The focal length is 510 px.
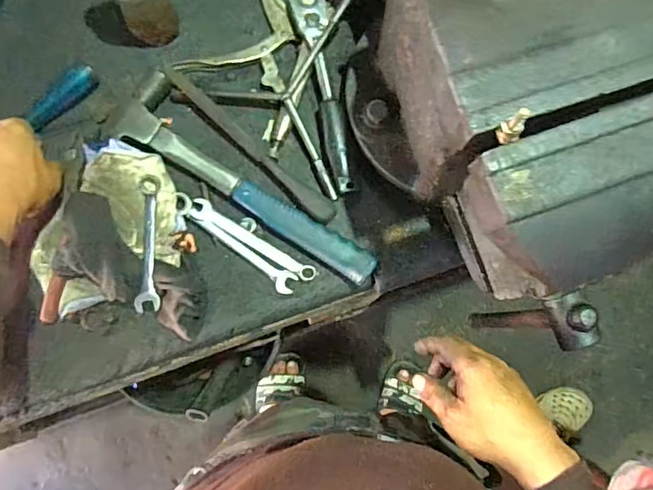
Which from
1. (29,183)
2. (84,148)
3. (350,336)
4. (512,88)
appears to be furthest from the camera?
(350,336)

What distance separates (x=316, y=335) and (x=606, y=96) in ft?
3.321

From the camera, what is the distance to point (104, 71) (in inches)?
23.87

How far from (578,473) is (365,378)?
0.897 meters

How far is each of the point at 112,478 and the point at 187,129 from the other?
961 millimetres

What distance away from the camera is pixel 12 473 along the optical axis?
115.1cm

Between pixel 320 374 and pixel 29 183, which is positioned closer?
pixel 29 183

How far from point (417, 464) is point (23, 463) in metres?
1.120

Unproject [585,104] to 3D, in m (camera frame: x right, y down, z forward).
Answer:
(0.177, -0.096, 0.335)

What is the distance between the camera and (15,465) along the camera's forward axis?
115.5 centimetres

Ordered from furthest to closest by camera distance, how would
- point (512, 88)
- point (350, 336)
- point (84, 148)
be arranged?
point (350, 336) → point (84, 148) → point (512, 88)

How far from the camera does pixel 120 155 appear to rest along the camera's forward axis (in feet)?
1.810

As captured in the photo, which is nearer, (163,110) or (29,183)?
(29,183)

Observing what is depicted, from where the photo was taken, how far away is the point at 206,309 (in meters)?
0.572

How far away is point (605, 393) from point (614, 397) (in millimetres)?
23

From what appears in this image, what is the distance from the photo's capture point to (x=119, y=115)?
1.904 ft

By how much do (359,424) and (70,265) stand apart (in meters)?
0.350

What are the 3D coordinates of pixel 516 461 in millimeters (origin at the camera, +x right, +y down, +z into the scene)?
(154, 175, 393)

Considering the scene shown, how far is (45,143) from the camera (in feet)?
1.870

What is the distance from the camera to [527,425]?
1.313 ft

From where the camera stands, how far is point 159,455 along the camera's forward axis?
123.1cm

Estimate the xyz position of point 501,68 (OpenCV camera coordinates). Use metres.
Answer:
(0.120, -0.121, 0.342)

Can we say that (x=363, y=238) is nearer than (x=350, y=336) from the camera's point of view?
Yes
